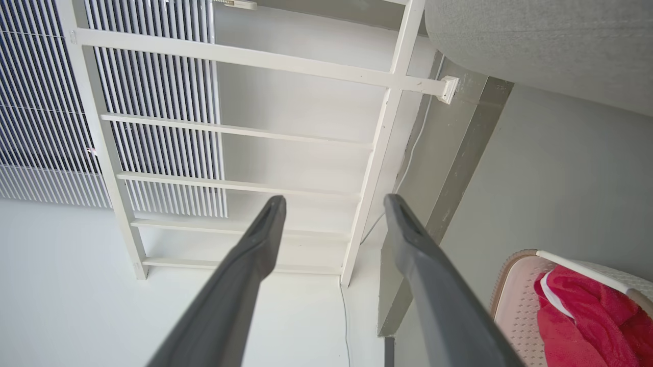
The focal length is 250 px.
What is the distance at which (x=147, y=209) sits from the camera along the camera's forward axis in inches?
39.80

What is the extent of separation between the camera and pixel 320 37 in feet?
2.81

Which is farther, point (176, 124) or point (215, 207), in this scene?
point (215, 207)

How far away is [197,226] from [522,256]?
3.323 ft

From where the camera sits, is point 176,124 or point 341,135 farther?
point 341,135

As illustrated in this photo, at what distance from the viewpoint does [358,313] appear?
1.10 meters

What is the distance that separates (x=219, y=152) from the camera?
87.1cm

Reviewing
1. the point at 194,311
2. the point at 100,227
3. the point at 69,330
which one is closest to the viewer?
the point at 194,311

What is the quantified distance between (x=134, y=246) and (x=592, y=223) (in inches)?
52.22

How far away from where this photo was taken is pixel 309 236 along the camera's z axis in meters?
0.99

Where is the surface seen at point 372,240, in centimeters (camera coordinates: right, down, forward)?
(22.0, 27.2, 117.0)

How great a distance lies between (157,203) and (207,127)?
0.48m

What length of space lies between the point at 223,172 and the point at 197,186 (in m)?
0.13

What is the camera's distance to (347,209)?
1.19 m

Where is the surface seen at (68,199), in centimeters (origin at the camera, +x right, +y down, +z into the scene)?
(-118.1, 7.7, 110.9)

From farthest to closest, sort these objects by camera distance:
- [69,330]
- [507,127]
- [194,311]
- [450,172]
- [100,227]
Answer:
[100,227] > [69,330] > [450,172] > [507,127] > [194,311]

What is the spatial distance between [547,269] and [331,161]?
0.81m

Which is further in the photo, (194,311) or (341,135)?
(341,135)

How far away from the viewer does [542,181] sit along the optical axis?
49.5cm

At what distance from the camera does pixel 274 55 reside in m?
0.65

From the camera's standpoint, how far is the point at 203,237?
1.13 metres

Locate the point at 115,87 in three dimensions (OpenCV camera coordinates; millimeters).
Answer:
(-654, -295, 759)

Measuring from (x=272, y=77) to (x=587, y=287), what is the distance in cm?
95.8
